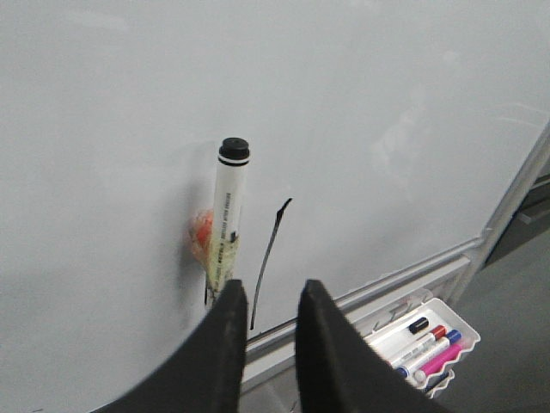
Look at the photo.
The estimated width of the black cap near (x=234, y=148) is 14 millimeters.
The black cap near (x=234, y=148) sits 199 millimeters from the camera.
